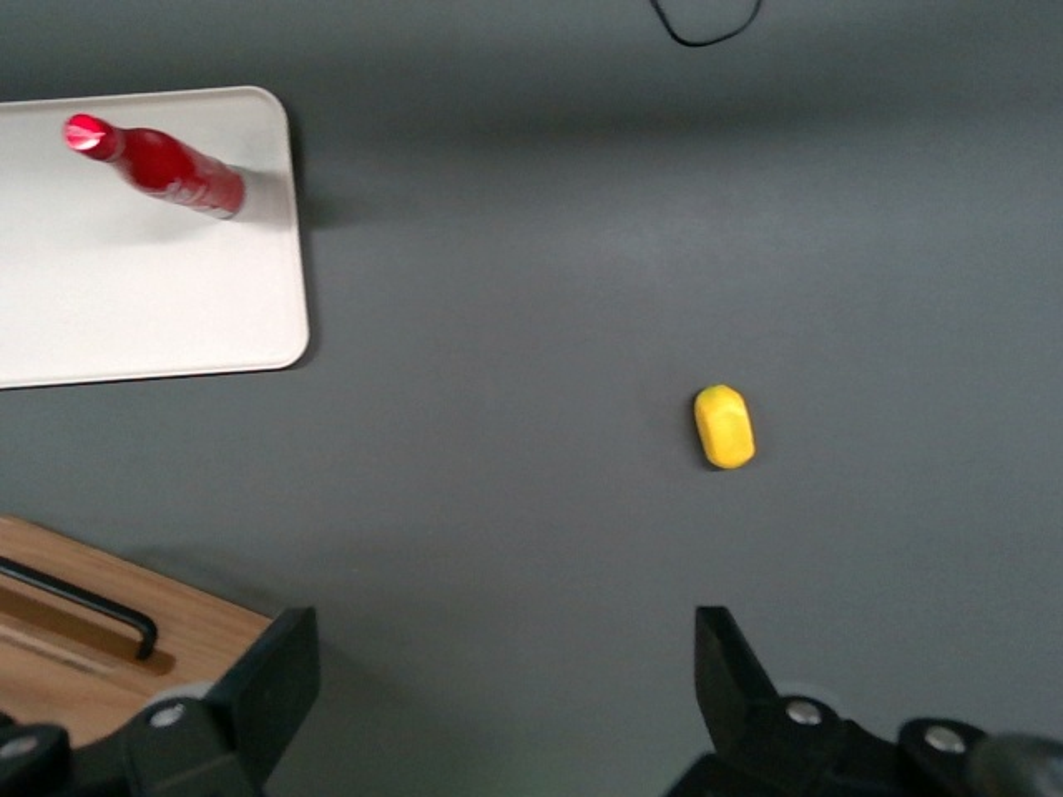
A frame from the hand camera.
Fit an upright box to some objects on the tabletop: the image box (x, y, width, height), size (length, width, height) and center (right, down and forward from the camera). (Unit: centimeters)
- yellow object: [694, 385, 62, 85]; [7.7, 4.6, 4.5]; [18.2, 2.6, 61.2] cm

